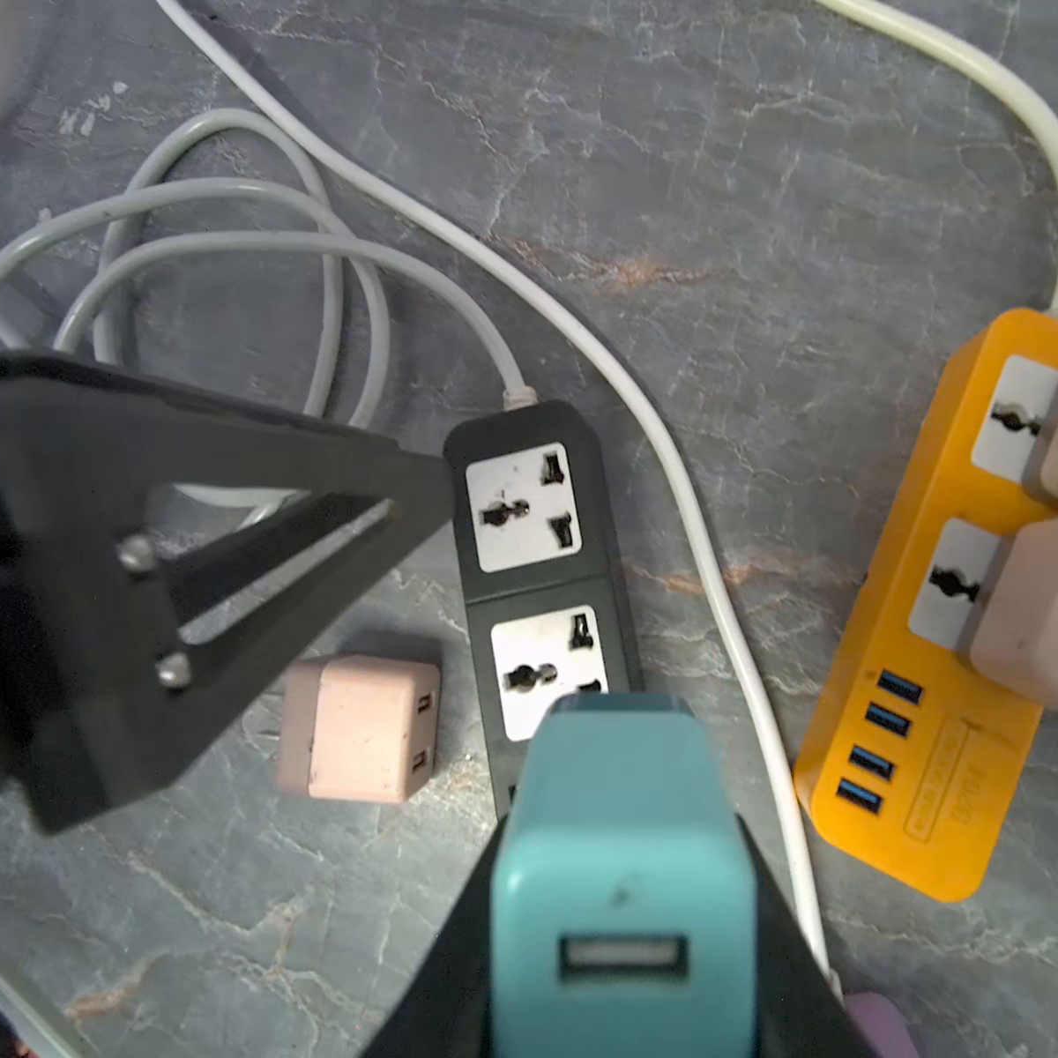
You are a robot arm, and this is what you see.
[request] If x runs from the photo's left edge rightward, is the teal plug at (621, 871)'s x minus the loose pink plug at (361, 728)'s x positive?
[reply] yes
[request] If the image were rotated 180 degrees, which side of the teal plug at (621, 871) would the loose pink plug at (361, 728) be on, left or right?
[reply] right
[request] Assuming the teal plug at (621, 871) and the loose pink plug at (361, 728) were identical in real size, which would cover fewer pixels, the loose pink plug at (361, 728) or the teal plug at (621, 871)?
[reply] the loose pink plug
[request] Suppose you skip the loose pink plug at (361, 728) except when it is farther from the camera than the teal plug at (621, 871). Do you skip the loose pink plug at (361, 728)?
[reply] no
